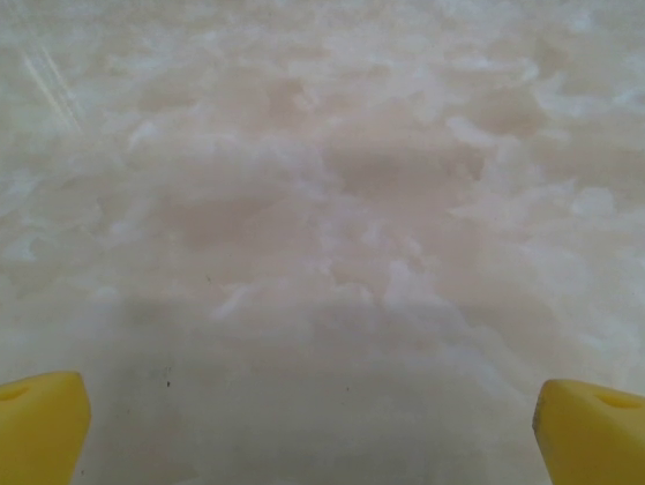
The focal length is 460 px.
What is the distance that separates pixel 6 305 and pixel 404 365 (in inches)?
5.82

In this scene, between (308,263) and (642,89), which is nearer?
(308,263)

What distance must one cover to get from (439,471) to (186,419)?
3.10 inches

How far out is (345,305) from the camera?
0.165 m

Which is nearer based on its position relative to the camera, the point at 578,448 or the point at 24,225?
the point at 578,448

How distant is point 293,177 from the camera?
20.1cm

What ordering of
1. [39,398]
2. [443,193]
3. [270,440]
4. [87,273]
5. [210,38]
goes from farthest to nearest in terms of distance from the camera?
[210,38], [443,193], [87,273], [270,440], [39,398]

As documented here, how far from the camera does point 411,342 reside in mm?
158

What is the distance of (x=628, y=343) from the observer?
0.515 ft

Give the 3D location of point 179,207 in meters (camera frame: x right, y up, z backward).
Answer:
(-0.061, 0.015, -0.192)

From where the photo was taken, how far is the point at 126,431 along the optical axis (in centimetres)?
14.1

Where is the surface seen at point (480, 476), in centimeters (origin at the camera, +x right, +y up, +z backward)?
(4.6, -6.8, -13.4)

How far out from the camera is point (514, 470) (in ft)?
0.443

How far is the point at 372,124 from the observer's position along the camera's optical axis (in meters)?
0.219

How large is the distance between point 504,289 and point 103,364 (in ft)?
0.476

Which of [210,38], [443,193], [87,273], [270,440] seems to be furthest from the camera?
[210,38]

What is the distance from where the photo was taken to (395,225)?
0.607 feet

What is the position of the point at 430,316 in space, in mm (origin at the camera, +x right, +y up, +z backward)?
(38, -26, -163)

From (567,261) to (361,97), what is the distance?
123 millimetres

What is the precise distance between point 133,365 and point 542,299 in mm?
146

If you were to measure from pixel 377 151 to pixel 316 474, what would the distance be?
13.5 centimetres

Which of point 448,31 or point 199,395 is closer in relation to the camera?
point 199,395

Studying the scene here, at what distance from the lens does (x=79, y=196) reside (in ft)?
0.642
